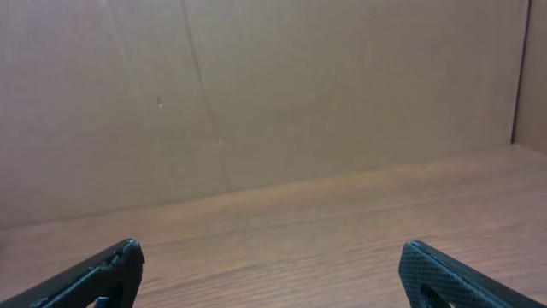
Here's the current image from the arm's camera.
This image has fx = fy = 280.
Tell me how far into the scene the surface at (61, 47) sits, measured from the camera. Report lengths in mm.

554

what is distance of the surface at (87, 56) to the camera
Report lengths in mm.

561

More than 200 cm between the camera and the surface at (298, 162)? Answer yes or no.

No.

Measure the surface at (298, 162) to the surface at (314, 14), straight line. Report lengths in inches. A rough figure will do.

13

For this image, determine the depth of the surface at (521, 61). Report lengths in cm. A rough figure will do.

58

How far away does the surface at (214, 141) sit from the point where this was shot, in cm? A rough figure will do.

63

